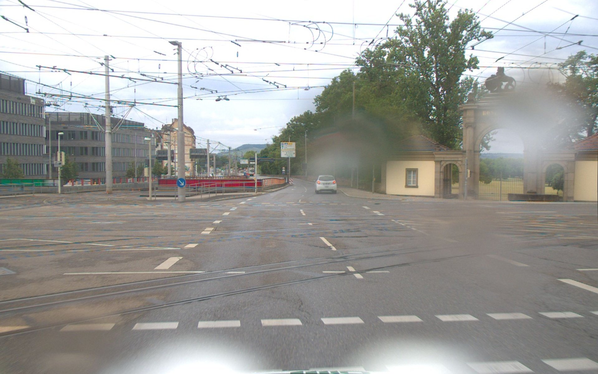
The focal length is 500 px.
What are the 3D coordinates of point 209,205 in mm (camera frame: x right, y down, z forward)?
(-5011, 1105, 26776)

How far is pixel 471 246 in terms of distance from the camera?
12306 mm

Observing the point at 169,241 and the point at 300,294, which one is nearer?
the point at 300,294

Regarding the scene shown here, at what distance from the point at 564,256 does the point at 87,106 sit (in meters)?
43.5

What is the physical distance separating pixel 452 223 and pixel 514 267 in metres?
8.80

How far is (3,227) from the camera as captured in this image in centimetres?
1596

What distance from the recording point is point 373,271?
8808 millimetres

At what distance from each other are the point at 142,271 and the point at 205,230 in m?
6.92

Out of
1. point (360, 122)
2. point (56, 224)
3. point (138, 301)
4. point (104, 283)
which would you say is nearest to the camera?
point (138, 301)

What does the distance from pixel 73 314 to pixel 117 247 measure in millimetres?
6164

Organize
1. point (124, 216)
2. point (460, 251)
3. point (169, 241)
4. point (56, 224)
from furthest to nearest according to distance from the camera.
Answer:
point (124, 216) > point (56, 224) > point (169, 241) > point (460, 251)

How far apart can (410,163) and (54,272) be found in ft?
141

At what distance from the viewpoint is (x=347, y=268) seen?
29.7ft

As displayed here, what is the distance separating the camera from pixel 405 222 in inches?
713

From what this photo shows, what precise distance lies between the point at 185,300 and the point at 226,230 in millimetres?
8994

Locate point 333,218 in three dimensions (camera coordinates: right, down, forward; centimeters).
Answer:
(118, 128, 1989)

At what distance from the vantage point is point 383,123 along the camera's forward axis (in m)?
56.3

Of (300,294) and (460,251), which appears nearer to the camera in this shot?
(300,294)

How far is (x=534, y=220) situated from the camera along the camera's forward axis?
771 inches

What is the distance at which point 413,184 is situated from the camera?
161 feet

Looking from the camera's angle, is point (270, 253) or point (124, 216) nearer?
point (270, 253)

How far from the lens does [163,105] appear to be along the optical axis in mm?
31635

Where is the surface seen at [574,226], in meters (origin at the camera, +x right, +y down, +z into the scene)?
(9.35, 1.40, 17.37)
